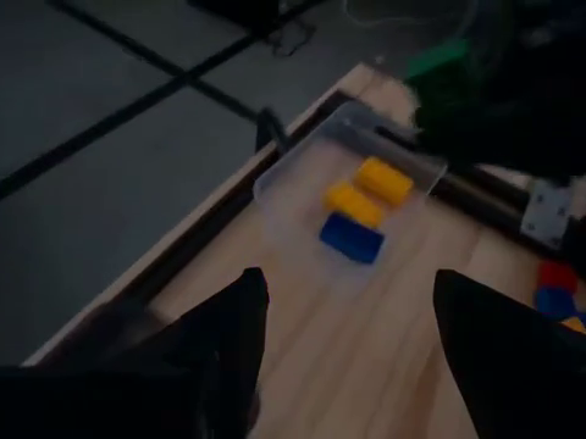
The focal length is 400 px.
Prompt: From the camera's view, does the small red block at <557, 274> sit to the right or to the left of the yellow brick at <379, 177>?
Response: right

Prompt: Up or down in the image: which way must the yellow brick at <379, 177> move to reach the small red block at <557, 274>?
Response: down

